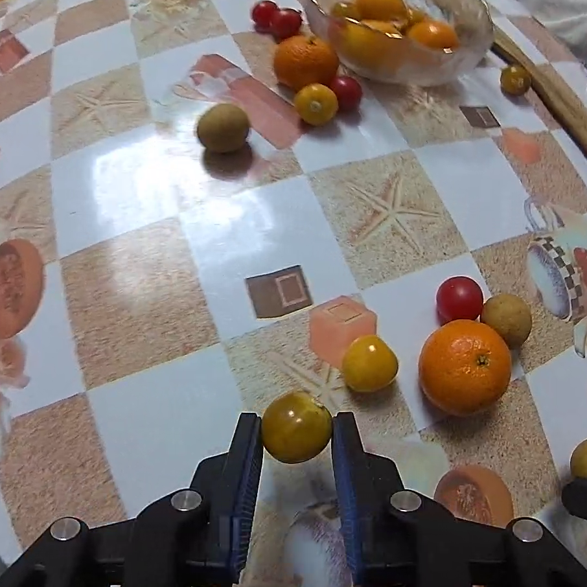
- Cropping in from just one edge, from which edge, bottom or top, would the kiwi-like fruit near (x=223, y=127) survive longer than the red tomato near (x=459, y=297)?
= bottom
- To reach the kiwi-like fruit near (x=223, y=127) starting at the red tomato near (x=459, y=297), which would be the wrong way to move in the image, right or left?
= right
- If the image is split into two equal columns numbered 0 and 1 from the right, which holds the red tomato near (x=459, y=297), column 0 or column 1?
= column 0
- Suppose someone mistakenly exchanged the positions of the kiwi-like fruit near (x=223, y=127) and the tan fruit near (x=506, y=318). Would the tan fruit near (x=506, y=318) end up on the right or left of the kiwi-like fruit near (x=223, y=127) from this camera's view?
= left
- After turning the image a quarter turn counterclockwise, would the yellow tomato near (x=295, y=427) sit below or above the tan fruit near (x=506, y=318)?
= below
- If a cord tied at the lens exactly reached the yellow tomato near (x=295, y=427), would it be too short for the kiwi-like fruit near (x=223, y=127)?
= yes
